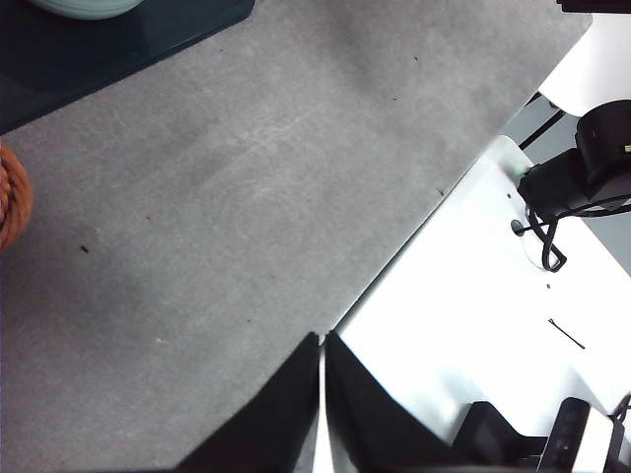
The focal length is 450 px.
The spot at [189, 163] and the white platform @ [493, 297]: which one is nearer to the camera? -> The spot at [189, 163]
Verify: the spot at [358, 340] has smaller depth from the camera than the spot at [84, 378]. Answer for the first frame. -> No
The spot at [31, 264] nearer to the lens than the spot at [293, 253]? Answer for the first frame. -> Yes
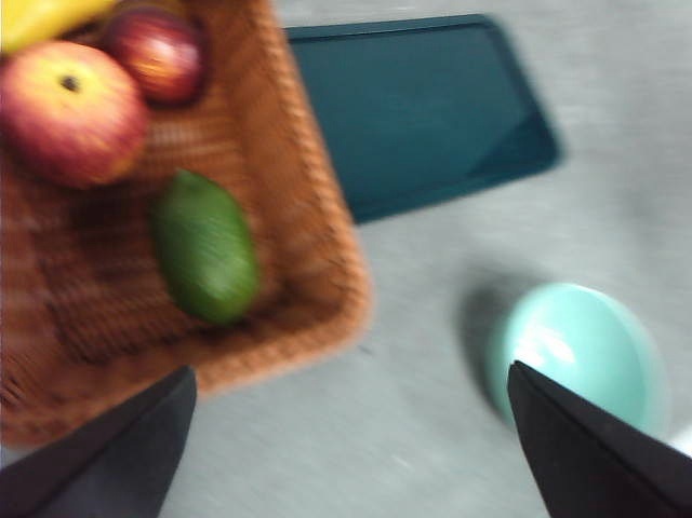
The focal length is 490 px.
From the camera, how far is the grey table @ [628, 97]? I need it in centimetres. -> Approx. 51.4 centimetres
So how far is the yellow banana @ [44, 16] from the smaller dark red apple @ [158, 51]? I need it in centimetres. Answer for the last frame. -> Approx. 6.6 centimetres
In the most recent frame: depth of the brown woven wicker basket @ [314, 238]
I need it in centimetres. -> Approx. 29.6 centimetres
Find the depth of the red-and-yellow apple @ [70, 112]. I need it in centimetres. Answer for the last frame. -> Approx. 23.7 centimetres
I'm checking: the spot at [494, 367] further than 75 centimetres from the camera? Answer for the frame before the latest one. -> No
